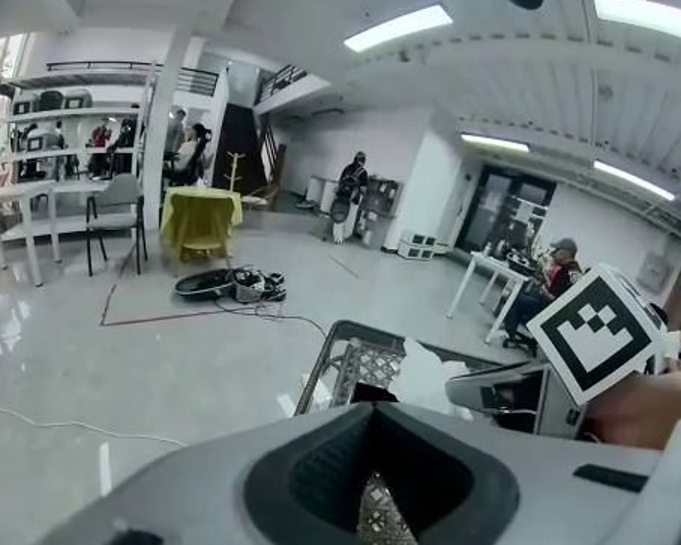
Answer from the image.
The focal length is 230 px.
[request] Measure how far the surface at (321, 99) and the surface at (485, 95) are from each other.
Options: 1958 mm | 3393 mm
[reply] 3393 mm
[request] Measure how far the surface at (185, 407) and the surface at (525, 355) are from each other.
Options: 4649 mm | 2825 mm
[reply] 2825 mm
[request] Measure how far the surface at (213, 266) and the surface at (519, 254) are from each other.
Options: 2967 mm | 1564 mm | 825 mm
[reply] 2967 mm
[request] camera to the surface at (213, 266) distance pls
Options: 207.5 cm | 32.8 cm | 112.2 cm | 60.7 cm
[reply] 207.5 cm
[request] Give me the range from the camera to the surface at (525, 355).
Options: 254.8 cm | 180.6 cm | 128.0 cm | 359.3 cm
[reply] 180.6 cm
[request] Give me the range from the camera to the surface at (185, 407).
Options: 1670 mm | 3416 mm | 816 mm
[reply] 816 mm
